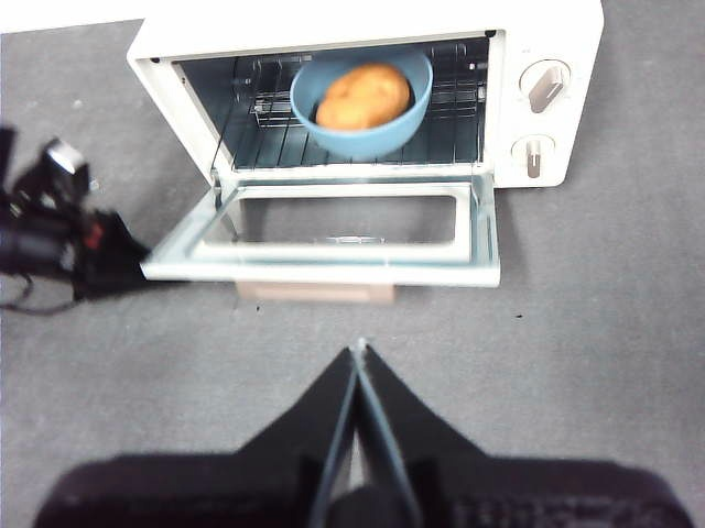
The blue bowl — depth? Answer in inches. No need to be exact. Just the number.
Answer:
17
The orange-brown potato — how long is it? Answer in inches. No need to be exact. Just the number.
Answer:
3
